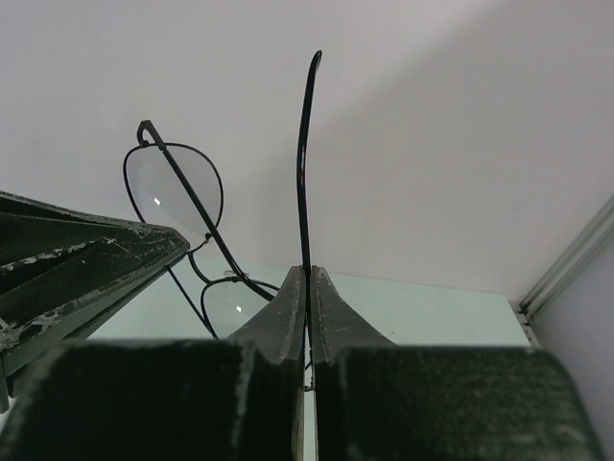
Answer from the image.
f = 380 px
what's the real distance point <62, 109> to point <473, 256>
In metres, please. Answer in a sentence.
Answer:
As the crow flies, point <62, 109> to point <473, 256> is 0.699 metres.
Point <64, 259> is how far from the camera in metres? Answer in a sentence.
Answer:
From the viewpoint of this photo, point <64, 259> is 0.135 metres away.
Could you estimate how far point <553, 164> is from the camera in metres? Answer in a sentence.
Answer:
Point <553, 164> is at a depth of 0.573 metres.
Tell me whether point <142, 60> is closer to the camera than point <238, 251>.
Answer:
Yes.
